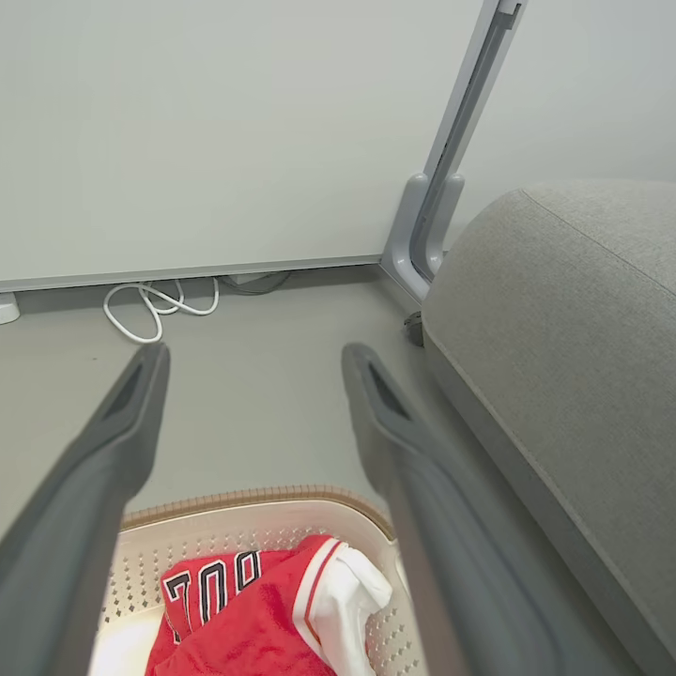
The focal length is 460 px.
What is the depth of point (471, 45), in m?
0.67
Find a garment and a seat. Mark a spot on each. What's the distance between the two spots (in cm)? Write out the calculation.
Garment: pixel (268, 611), depth ≈ 36.8 cm
Seat: pixel (652, 374), depth ≈ 37.4 cm
Gap across the image ≈ 37.6 cm
Depth gap = 37.4 − 36.8 = 0.6 cm
Straight-line distance = √(gap across the image² + depth gap²) = √(37.6² + 0.6²) = 37.6 cm
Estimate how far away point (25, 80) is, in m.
0.53
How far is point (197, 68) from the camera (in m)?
0.58
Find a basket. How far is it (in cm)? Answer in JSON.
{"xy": [253, 519], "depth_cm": 39.9}
